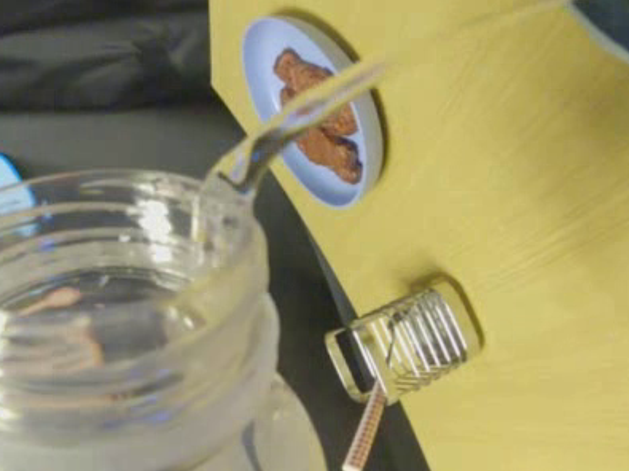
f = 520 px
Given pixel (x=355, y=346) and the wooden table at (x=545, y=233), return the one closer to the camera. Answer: The wooden table at (x=545, y=233) is closer to the camera.
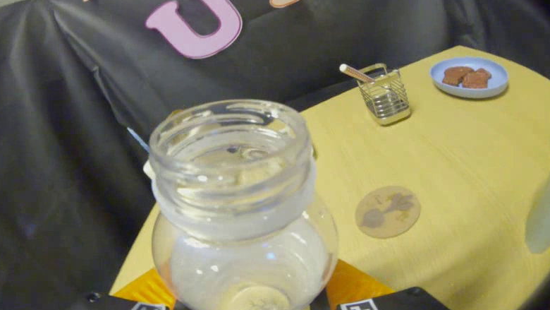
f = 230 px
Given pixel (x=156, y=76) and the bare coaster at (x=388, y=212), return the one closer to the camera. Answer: The bare coaster at (x=388, y=212) is closer to the camera.
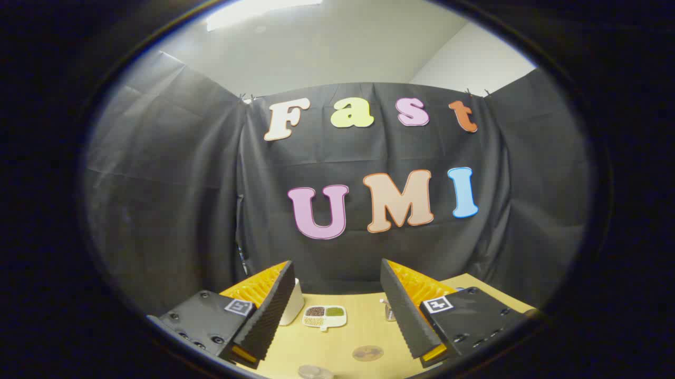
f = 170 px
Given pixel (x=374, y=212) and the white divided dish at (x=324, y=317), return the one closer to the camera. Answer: The white divided dish at (x=324, y=317) is closer to the camera.
